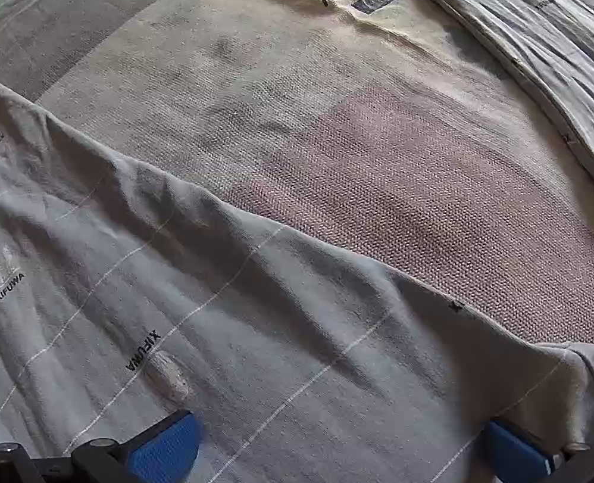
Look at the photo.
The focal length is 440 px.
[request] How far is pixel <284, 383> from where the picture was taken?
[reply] About 14.5 cm.
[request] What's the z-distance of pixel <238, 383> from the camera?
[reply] About 14.7 cm.
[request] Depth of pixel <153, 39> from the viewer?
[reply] About 24.9 cm.
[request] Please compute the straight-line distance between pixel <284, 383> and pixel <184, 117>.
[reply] About 14.0 cm.
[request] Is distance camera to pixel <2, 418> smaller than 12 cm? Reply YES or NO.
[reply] NO.
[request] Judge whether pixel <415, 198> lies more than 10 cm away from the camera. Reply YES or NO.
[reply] YES.
